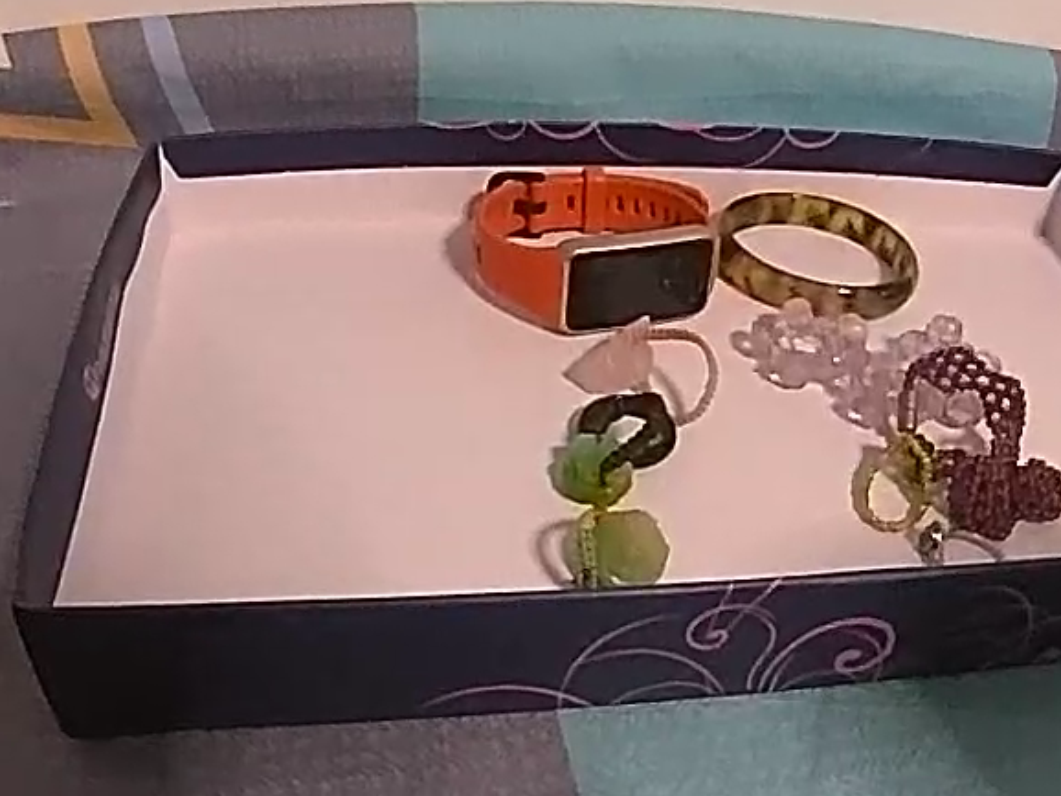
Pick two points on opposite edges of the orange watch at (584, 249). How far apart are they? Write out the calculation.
Real span ≈ 6.2 cm
Edges: (475, 257), (716, 240)
Span in the image = √((716 - 475)² + (257 - 240)²) = 242 px
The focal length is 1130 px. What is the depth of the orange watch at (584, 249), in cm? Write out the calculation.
Distance = focal length × real span / span in the image = 1130 × 6.2 / 242 = 29.0 cm
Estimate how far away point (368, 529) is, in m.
0.230
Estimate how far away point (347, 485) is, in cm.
23.9
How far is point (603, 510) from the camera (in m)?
0.222
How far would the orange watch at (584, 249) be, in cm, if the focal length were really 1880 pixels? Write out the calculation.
Distance = focal length × real span / span in the image = 1880 × 6.2 / 242 = 48.2 cm
